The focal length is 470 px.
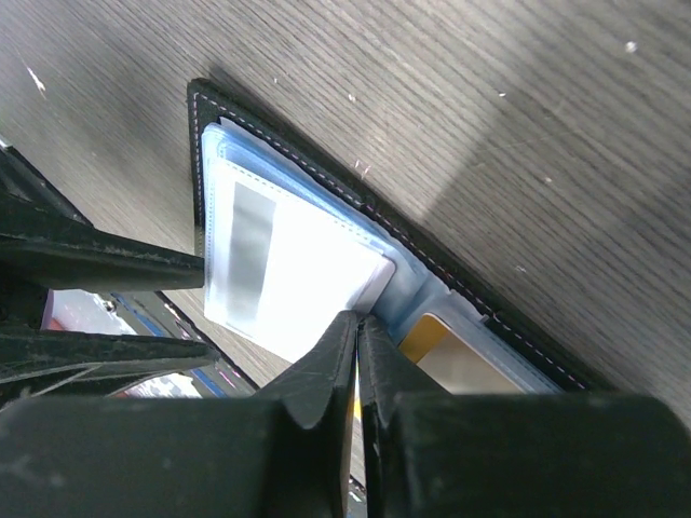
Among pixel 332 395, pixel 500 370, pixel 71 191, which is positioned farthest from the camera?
pixel 71 191

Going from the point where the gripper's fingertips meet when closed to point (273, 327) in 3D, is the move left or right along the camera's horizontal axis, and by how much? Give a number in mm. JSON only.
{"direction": "left", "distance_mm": 29}

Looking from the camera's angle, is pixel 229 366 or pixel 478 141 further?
pixel 229 366

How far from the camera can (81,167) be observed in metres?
0.248

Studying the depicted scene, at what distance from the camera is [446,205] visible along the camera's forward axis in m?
0.105

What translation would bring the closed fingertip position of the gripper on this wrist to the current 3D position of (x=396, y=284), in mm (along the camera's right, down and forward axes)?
(11, -13, -24)

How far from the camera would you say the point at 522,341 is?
108 mm

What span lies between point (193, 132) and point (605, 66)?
107 mm

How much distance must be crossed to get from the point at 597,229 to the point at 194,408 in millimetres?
78

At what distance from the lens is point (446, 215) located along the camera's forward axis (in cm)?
10.6

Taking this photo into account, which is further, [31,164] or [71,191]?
[31,164]

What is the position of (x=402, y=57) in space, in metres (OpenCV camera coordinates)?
(0.011, -0.039, 0.090)

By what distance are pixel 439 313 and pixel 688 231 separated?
0.054 metres

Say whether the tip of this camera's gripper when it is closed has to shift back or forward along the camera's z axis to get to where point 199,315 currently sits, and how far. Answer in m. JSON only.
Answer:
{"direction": "forward", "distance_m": 0.118}

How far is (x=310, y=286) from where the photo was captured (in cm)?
14.4

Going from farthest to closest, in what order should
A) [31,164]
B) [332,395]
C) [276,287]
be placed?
1. [31,164]
2. [276,287]
3. [332,395]

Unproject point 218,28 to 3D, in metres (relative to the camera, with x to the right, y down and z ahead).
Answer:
(-0.032, -0.058, 0.119)

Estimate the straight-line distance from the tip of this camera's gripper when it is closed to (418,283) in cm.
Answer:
3.6

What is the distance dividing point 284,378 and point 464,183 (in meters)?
0.054

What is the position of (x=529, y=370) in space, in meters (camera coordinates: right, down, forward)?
(0.043, 0.026, 0.107)

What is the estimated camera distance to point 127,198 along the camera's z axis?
0.751 feet

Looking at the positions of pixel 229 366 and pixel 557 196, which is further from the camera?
pixel 229 366

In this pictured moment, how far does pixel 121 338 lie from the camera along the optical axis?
0.149m

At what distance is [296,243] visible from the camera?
0.436ft

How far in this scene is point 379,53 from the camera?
0.093 m

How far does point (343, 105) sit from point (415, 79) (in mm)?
21

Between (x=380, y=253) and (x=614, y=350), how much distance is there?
2.28 inches
